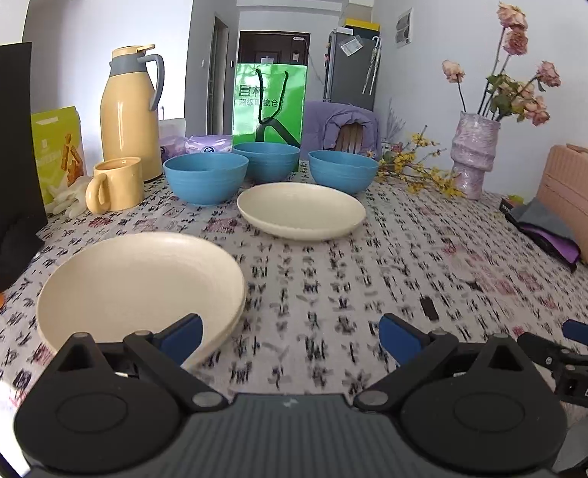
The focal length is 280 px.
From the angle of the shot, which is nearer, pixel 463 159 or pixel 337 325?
pixel 337 325

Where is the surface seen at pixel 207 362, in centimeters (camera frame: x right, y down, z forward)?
(-6.8, 9.6, 19.9)

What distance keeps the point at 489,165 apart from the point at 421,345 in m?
0.78

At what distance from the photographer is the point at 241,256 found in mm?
338

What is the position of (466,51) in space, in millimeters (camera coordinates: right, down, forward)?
(943, -1033, 1080)

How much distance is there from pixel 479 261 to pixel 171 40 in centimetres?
311.5

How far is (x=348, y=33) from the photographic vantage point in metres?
2.54

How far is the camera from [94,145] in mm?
2618

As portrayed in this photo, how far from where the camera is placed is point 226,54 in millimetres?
3579

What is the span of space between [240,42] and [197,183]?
4982 mm

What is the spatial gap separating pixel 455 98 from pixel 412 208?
1.24m

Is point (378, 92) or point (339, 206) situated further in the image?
point (378, 92)

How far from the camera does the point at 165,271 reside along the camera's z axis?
0.958ft

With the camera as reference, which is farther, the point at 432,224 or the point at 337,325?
the point at 432,224

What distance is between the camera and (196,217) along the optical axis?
0.43 metres

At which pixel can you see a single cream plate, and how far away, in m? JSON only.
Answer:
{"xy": [301, 208], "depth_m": 0.488}

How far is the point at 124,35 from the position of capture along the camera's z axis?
6.728 feet

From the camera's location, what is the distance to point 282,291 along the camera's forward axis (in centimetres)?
28.7

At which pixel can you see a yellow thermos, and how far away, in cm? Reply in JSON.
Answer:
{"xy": [130, 110], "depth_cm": 47.7}
